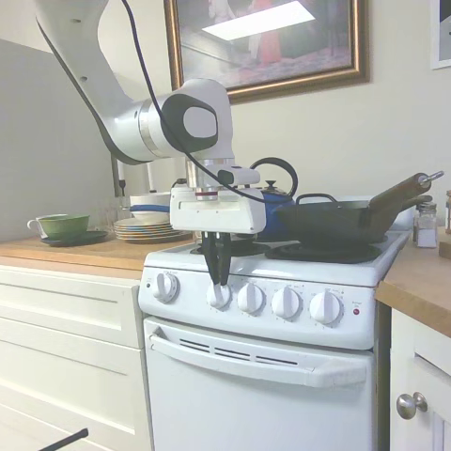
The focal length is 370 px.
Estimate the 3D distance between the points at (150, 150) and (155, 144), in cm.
2.2
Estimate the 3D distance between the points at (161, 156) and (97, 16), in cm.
19.6
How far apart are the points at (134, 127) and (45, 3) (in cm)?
17.4
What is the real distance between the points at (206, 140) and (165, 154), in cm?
6.4
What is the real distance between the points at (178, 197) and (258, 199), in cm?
16.6
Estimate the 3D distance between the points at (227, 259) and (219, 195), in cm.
12.1
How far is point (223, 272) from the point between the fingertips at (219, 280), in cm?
2.2
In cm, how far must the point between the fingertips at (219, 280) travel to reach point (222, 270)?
2.6
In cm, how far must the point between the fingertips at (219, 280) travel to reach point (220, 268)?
3.2
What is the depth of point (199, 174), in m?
0.614
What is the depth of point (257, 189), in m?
0.618
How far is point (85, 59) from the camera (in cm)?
52.4
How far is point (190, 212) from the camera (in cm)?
67.3
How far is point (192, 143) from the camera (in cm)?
54.5
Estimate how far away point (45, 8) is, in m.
0.440
